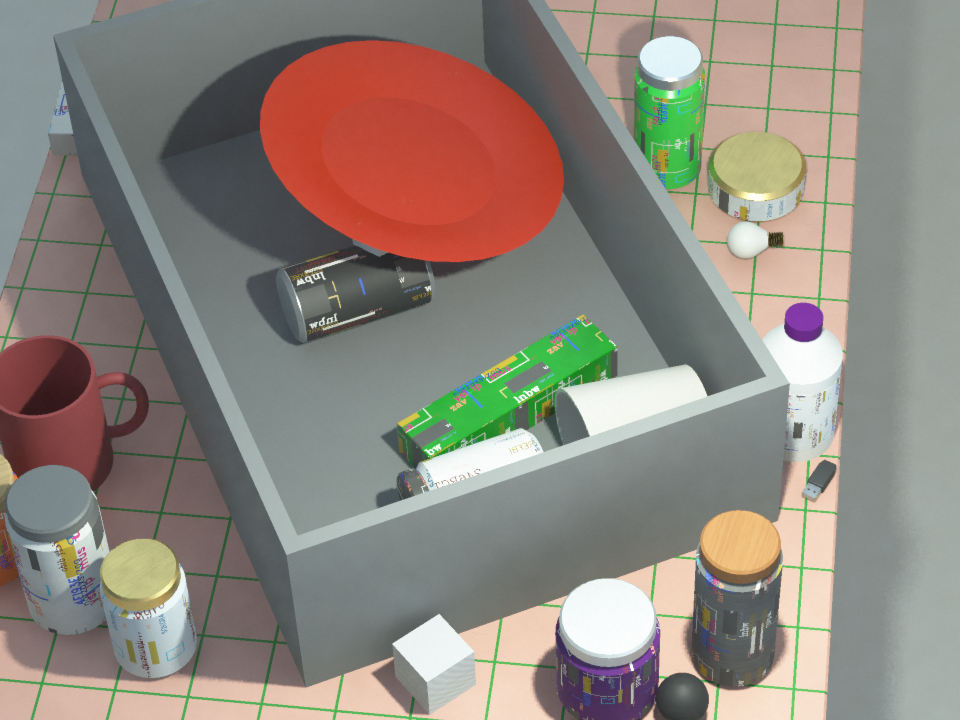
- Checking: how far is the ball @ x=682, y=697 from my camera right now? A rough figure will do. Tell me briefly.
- Somewhere near 6 feet.
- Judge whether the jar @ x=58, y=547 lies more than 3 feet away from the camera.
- yes
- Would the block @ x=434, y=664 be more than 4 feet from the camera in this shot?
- yes
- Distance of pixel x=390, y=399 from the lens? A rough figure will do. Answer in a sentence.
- It's 7 feet away.
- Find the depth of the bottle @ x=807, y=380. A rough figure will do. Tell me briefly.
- 7 feet, roughly.
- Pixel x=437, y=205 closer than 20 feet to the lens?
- yes
